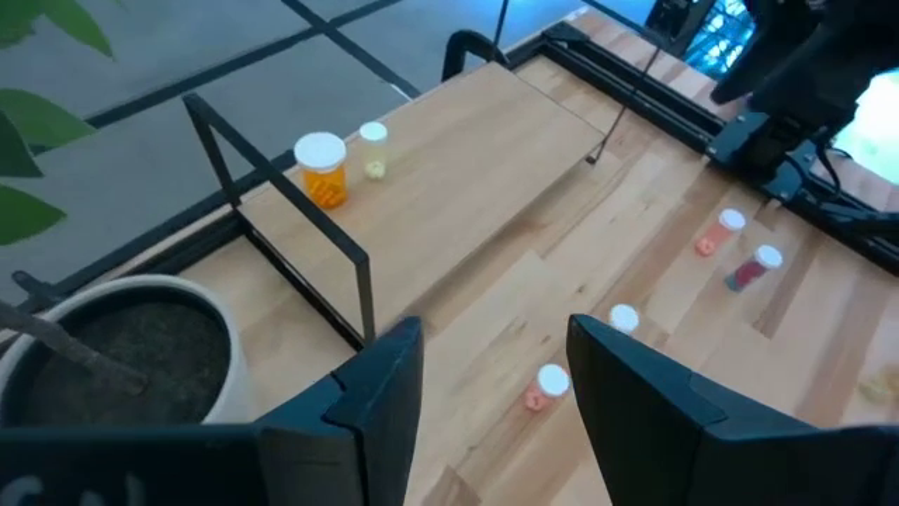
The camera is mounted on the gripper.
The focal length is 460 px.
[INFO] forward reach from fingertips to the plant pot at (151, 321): 18 centimetres.
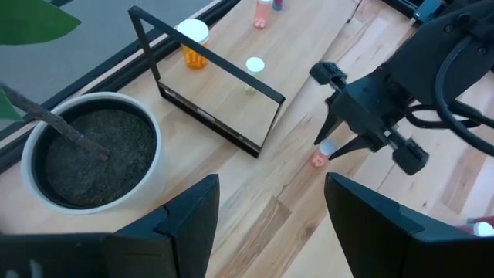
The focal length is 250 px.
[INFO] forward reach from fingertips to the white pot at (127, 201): 11 centimetres.
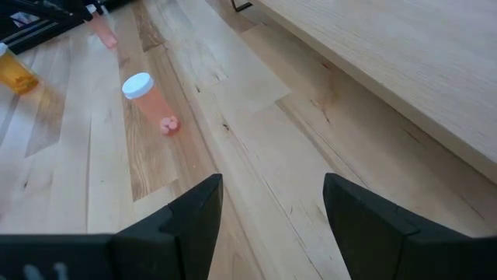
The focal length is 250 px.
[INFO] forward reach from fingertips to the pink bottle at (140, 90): 12 centimetres.
